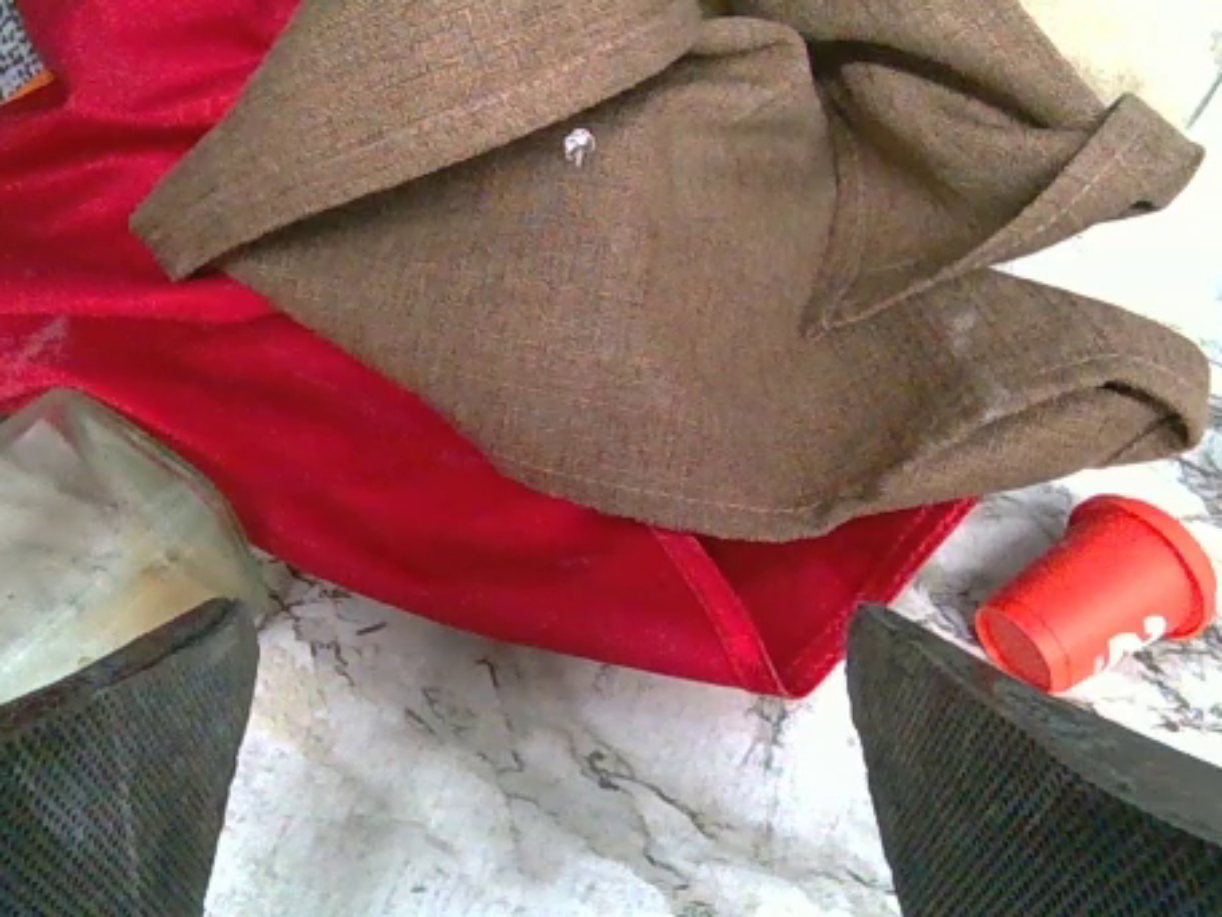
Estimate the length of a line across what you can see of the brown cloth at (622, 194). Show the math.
Actual size ≈ 24.5 cm
Endpoints: (154, 194), (1172, 194)
Size in the image = 1172 - 154 = 1018 px
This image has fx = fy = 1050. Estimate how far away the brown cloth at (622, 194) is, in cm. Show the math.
Depth = focal length × actual size / size in the image = 1050 × 24.5 / 1018 = 25.3 cm
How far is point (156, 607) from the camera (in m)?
0.236
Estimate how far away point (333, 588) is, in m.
0.246
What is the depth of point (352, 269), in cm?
24.7
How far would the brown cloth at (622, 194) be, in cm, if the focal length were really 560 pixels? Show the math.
Depth = focal length × actual size / size in the image = 560 × 24.5 / 1018 = 13.5 cm
